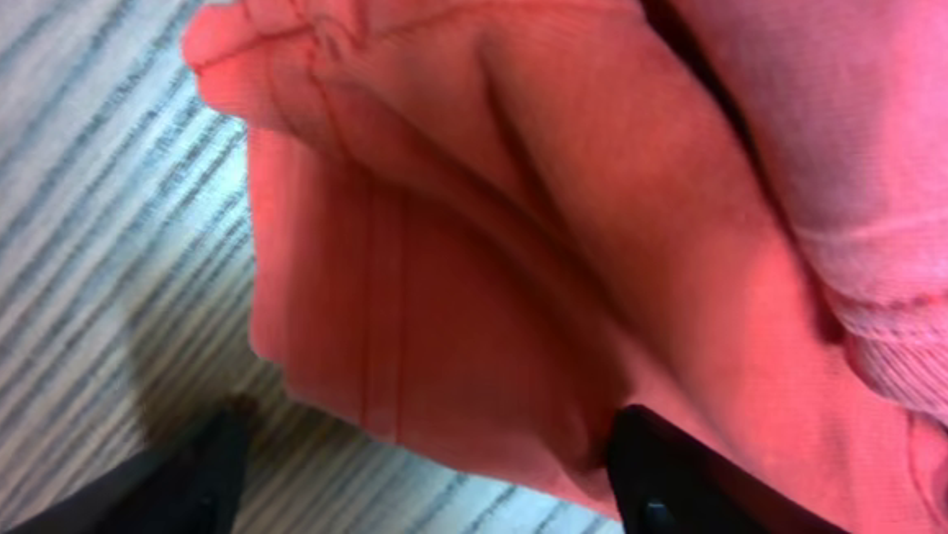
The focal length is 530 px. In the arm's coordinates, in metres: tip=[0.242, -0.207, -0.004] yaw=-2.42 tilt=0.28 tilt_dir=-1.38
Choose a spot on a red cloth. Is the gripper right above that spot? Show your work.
Red cloth: at (531, 257)
Spot straight below the gripper: (424, 430)
Offset right in the image: about 0.017 m
Offset up in the image: about 0.032 m
Image right, in the arm's axes = (cos(yaw), sin(yaw)) = (cos(-2.42), sin(-2.42)) = (-0.751, -0.661)
Image up, in the arm's axes = (-sin(yaw), cos(yaw)) = (0.661, -0.751)
Move = offset right * image right + offset up * image up = 0.017 * (-0.751, -0.661) + 0.032 * (0.661, -0.751) = (0.008, -0.035) m
Goal = tip + move = (0.242, -0.207) + (0.008, -0.035) = (0.250, -0.242) m
Distance to move = sqrt(0.008^2 + (-0.035)^2) = 0.036 m
Lined up (within 0.02 m)? 0.036 >= 0.02, so no
